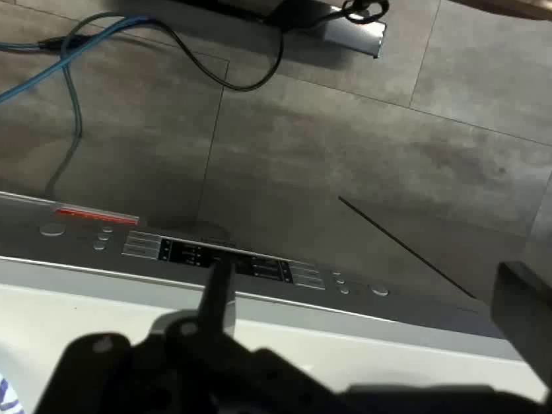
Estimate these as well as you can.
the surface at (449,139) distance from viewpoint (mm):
1341
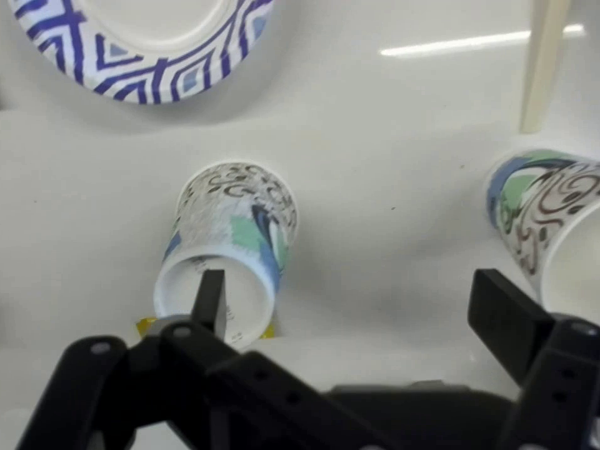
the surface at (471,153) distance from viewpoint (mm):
308
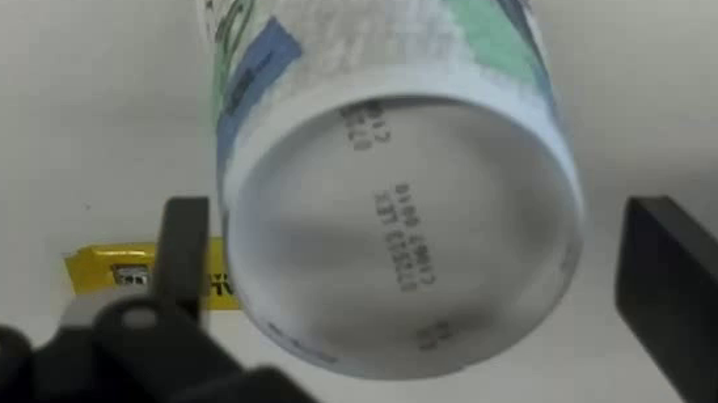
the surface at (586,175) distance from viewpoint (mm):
287
